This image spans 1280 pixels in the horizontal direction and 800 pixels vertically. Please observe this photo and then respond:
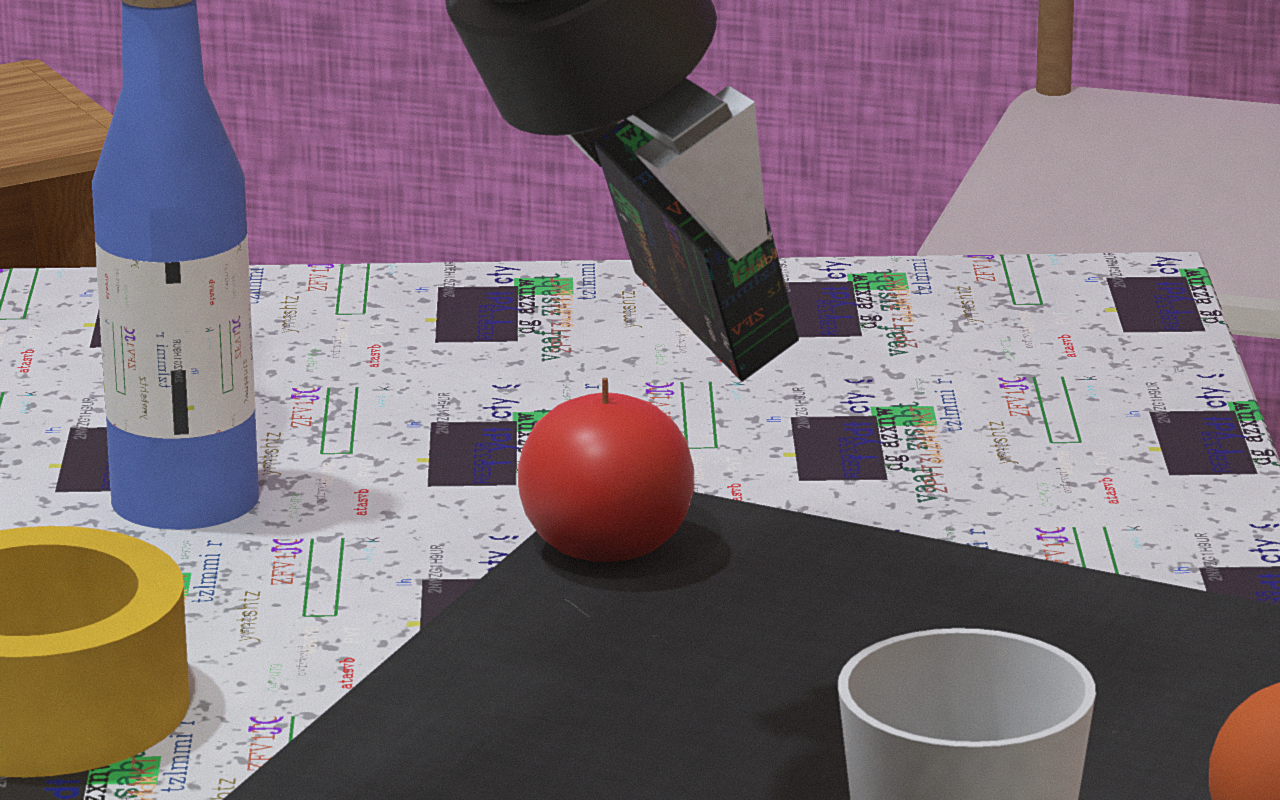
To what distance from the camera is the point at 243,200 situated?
5.642 ft

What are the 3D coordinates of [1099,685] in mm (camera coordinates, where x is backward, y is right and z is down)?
(-1619, 170, 106)

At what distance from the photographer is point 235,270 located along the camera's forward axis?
1.721 metres

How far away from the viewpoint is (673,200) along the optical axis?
148.5cm

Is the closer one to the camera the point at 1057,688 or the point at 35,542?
the point at 1057,688

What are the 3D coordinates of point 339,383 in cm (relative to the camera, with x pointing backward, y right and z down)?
(-188.4, -12.9, -0.7)

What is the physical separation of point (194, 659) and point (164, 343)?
0.463 feet

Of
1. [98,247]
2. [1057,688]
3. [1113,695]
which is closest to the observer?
[1057,688]

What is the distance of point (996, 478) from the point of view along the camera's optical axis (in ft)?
5.870

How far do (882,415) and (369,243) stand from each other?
225.4 centimetres

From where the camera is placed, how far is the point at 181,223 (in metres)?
1.698

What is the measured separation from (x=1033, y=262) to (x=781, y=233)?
1943 millimetres

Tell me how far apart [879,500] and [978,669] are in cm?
35.6

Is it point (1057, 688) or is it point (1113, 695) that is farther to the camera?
point (1113, 695)

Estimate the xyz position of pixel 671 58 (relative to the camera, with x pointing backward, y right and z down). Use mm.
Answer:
(-1441, 10, -112)

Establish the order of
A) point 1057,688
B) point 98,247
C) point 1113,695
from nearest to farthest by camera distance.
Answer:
point 1057,688
point 1113,695
point 98,247

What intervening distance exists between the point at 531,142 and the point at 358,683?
238.2cm

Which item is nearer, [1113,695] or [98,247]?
[1113,695]

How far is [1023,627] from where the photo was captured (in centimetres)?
166.4

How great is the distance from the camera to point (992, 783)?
135.1cm

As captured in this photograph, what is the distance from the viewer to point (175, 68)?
66.47 inches

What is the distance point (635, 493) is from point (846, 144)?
88.03 inches

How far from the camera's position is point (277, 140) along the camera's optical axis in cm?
405.4
